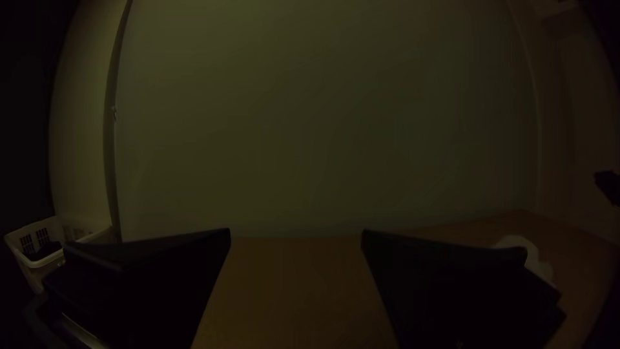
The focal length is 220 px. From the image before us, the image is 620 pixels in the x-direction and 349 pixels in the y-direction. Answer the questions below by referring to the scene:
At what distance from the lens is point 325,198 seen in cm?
58.7

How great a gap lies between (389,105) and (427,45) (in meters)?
0.266

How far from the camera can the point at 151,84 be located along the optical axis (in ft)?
1.737

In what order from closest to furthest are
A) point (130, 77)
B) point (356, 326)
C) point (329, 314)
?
point (356, 326) < point (329, 314) < point (130, 77)

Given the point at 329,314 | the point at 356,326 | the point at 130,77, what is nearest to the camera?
the point at 356,326

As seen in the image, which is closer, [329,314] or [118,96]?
[329,314]

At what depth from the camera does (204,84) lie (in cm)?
53.6

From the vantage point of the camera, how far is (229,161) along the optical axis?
0.568 meters

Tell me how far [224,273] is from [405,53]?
2.370ft

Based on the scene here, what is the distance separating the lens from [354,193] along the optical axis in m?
0.587

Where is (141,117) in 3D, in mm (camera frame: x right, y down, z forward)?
(-468, -180, 543)

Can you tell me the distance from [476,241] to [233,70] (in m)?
0.765

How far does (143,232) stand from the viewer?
594 millimetres

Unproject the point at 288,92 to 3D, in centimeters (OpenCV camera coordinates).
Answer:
(-2.0, -21.7, 54.7)

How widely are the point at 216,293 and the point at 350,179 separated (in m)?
0.426

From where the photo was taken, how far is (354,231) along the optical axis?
0.603 metres

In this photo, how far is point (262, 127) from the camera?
55.8cm

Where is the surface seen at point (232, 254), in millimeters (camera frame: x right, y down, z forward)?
(-135, 164, 441)

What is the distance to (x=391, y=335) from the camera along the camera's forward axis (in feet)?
0.657

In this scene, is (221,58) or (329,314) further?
(221,58)

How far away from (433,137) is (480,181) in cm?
27.9

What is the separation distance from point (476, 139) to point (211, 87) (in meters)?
0.847
